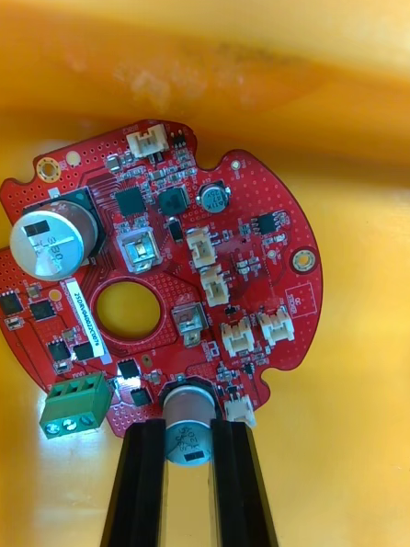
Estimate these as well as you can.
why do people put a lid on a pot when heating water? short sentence The lid traps heat so the water boils faster.
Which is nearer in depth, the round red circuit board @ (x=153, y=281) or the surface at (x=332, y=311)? round red circuit board @ (x=153, y=281)
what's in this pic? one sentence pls A red, roughly round circuit board with a hole in it lies on a yellow-orange surface, with black gripper fingers around a silver capacitor at its lower edge.
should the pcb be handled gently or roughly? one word Gently
